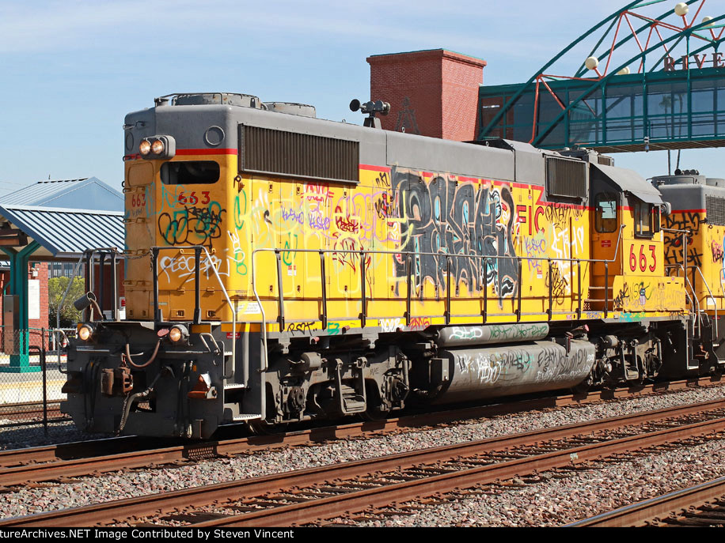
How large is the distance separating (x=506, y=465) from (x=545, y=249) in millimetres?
6367

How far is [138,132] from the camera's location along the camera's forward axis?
11.3 metres

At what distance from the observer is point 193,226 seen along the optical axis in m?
11.0

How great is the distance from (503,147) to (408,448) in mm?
5704

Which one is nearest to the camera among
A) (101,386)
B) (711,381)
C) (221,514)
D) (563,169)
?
(221,514)

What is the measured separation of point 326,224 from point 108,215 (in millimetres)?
16525

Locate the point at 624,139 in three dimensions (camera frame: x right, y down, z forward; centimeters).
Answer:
(1080, -546, 3745)

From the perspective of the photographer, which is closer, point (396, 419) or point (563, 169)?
point (396, 419)

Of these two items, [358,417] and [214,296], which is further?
[358,417]

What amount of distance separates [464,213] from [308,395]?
403 cm

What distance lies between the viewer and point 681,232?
62.6ft

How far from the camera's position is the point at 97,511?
24.2 feet

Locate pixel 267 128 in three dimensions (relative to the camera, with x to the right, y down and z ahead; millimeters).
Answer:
(-1180, -1773, 11236)

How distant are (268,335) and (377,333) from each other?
1794mm

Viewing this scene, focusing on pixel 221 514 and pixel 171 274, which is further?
pixel 171 274

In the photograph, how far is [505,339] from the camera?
1375 cm

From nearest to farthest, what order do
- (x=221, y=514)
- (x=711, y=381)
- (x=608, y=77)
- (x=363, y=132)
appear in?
1. (x=221, y=514)
2. (x=363, y=132)
3. (x=711, y=381)
4. (x=608, y=77)

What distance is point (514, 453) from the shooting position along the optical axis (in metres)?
10.8

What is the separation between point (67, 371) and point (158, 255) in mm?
1798

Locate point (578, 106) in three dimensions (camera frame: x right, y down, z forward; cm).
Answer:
(928, -712, 3905)

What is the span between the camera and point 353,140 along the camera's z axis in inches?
483

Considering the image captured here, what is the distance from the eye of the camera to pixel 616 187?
52.8ft

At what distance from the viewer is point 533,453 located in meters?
10.8
